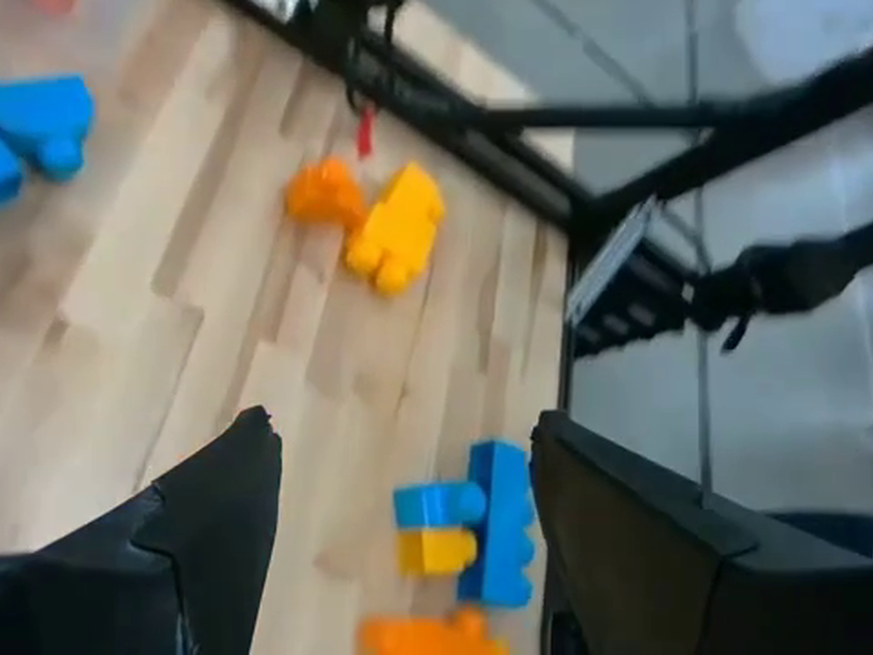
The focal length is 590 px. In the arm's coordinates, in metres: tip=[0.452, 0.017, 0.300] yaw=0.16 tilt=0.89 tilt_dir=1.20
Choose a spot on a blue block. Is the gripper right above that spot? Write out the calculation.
Blue block: pixel (491, 581)
Going straight down, the gripper lands at: (105, 529)
Offset right in the picture: about 0.282 m
Offset up in the picture: about -0.031 m
Picture right, in the arm's axes = (cos(yaw), sin(yaw)) = (cos(0.16), sin(0.16)) = (0.987, 0.159)
Picture up, in the arm's axes = (-sin(yaw), cos(yaw)) = (-0.159, 0.987)
Move = offset right * picture right + offset up * picture up = 0.282 * (0.987, 0.159) + (-0.031) * (-0.159, 0.987) = (0.283, 0.014) m
New position = tip + move = (0.452, 0.017) + (0.283, 0.014) = (0.735, 0.031) m
Length of the move = sqrt(0.283^2 + 0.014^2) = 0.283 m
Lined up (within 0.02 m)? 0.283 >= 0.02, so no
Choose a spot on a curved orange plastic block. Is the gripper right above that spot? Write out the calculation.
Curved orange plastic block: pixel (322, 197)
Going straight down, the gripper lands at: (105, 529)
Offset right in the picture: about 0.120 m
Offset up in the picture: about 0.251 m
Picture right, in the arm's axes = (cos(yaw), sin(yaw)) = (cos(0.16), sin(0.16)) = (0.987, 0.159)
Picture up, in the arm's axes = (-sin(yaw), cos(yaw)) = (-0.159, 0.987)
Move = offset right * picture right + offset up * picture up = 0.120 * (0.987, 0.159) + 0.251 * (-0.159, 0.987) = (0.079, 0.267) m
New position = tip + move = (0.452, 0.017) + (0.079, 0.267) = (0.531, 0.284) m
Length of the move = sqrt(0.079^2 + 0.267^2) = 0.278 m
Lined up (within 0.02 m)? 0.278 >= 0.02, so no
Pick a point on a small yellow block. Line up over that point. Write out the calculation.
Small yellow block: pixel (435, 548)
Going straight down, the gripper lands at: (105, 529)
Offset right in the picture: about 0.227 m
Offset up in the picture: about -0.008 m
Picture right, in the arm's axes = (cos(yaw), sin(yaw)) = (cos(0.16), sin(0.16)) = (0.987, 0.159)
Picture up, in the arm's axes = (-sin(yaw), cos(yaw)) = (-0.159, 0.987)
Move = offset right * picture right + offset up * picture up = 0.227 * (0.987, 0.159) + (-0.008) * (-0.159, 0.987) = (0.225, 0.028) m
New position = tip + move = (0.452, 0.017) + (0.225, 0.028) = (0.677, 0.045) m
Length of the move = sqrt(0.225^2 + 0.028^2) = 0.227 m
Lined up to begin with (within 0.02 m)? 0.227 >= 0.02, so no
